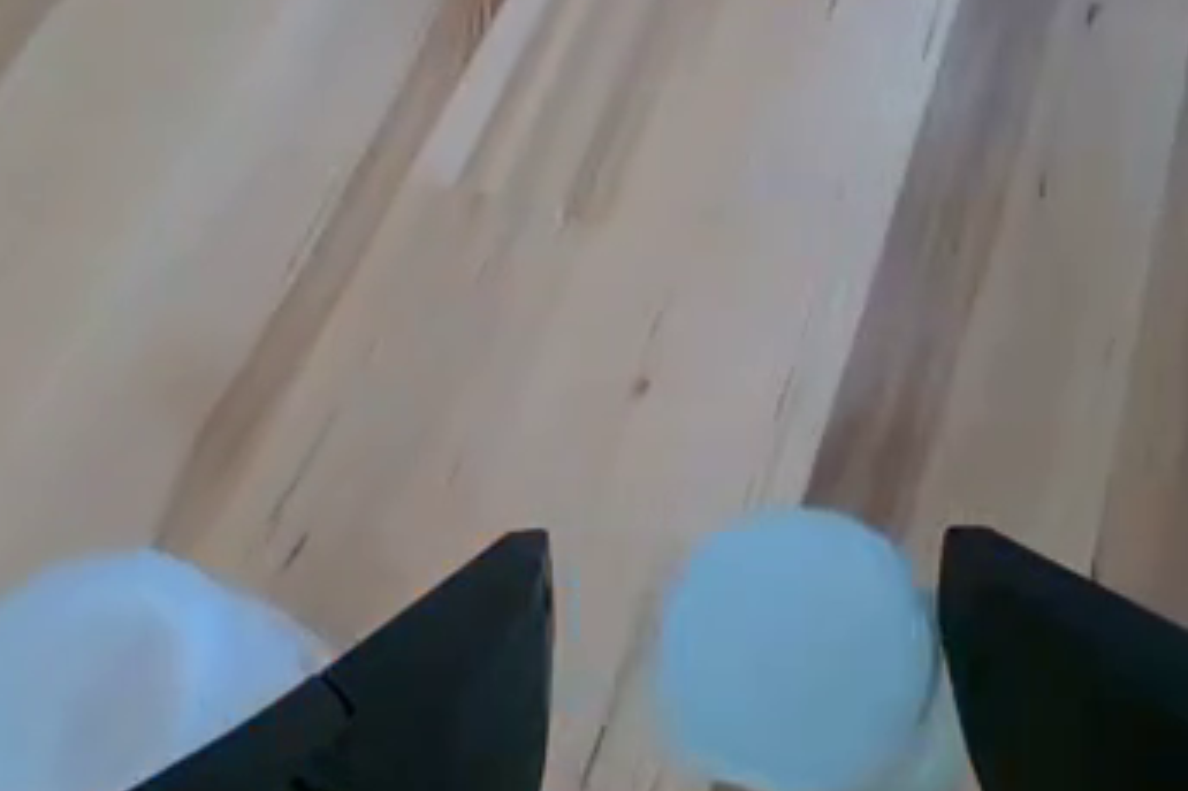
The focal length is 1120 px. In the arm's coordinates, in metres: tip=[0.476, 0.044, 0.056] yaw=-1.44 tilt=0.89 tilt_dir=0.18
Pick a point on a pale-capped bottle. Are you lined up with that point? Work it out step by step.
Pale-capped bottle: pixel (802, 664)
Going straight down, the gripper lands at: (759, 578)
Error right in the picture ≈ 0.004 m
Error up in the picture ≈ -0.009 m
Picture right, in the arm's axes = (cos(yaw), sin(yaw)) = (cos(-1.44), sin(-1.44)) = (0.130, -0.991)
Picture up, in the arm's axes = (-sin(yaw), cos(yaw)) = (0.991, 0.130)
Move = error right * picture right + error up * picture up = 0.004 * (0.130, -0.991) + (-0.009) * (0.991, 0.130) = (-0.008, -0.005) m
New position = tip + move = (0.476, 0.044) + (-0.008, -0.005) = (0.468, 0.039) m
Length of the move = sqrt((-0.008)^2 + (-0.005)^2) = 0.009 m
Lined up (within 0.02 m)? 0.009 < 0.02, so yes
